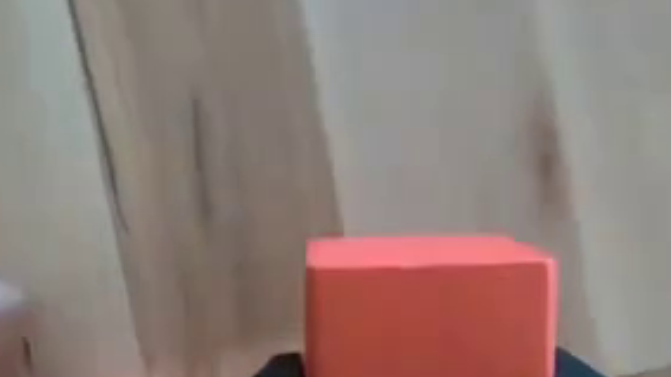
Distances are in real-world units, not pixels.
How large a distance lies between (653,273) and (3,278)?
12.7 cm

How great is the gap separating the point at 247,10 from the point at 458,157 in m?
0.05

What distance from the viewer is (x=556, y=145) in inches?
5.78

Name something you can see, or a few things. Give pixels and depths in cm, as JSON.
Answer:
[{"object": "red-orange cube", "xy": [425, 371], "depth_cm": 9.0}]

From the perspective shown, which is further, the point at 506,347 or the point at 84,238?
the point at 84,238

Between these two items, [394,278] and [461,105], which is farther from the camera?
[461,105]

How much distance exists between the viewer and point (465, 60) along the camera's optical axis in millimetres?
148

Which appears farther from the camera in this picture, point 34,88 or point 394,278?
point 34,88

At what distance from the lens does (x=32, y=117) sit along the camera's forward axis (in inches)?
5.99

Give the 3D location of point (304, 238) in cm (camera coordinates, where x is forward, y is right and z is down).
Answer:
(14.9, -0.6, 1.0)

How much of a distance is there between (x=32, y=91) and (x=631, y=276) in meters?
0.12

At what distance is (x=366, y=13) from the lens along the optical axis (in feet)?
0.49

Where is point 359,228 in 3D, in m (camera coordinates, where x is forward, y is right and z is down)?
(0.148, 0.005, 0.008)

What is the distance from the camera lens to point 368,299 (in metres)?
0.09

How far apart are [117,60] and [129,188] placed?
0.082ft

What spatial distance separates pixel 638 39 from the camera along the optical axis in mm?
147

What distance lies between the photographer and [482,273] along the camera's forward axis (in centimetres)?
8.9

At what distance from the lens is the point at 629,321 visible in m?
0.14
